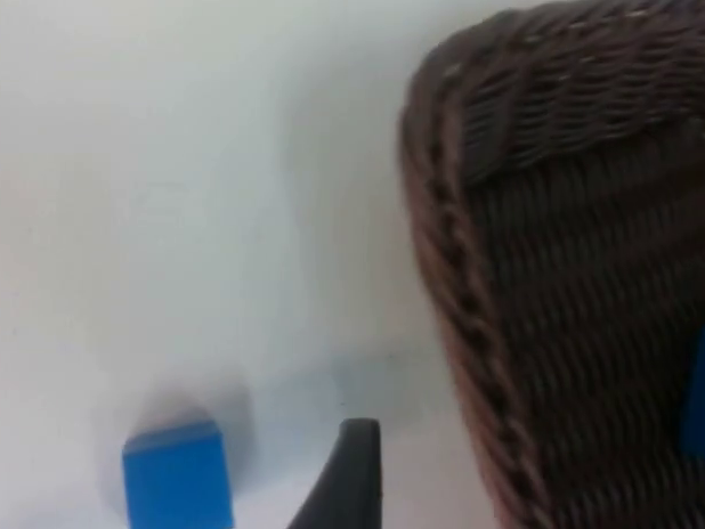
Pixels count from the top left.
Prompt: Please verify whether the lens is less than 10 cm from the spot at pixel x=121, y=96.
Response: nope

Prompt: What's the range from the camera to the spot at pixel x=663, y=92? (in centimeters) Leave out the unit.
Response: 25.1

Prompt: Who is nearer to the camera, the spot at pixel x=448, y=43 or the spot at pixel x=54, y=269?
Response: spot at pixel x=448, y=43

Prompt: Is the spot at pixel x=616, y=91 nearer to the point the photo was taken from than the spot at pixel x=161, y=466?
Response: nope

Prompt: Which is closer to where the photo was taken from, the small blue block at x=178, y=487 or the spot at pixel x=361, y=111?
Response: small blue block at x=178, y=487

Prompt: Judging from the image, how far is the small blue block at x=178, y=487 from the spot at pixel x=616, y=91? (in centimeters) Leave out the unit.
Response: 18.6

